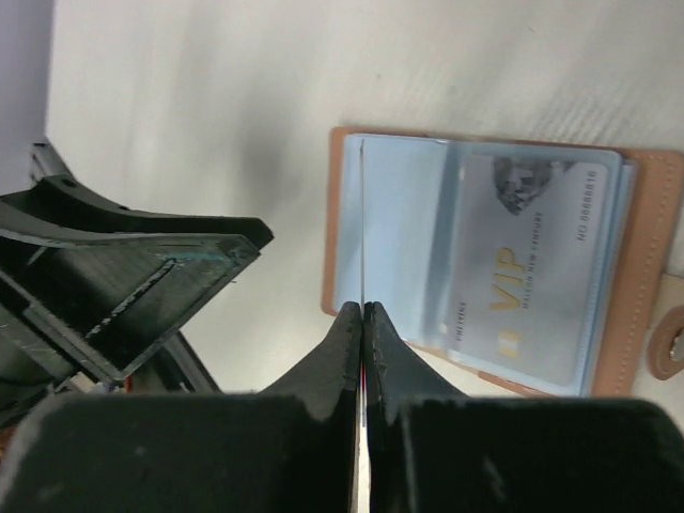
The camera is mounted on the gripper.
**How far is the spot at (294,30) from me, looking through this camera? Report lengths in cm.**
26.3

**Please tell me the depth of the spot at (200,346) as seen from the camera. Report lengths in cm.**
38.4

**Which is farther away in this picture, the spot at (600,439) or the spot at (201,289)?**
spot at (201,289)

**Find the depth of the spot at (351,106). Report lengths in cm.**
24.2

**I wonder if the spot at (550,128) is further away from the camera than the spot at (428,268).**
no

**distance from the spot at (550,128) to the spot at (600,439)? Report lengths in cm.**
16.9

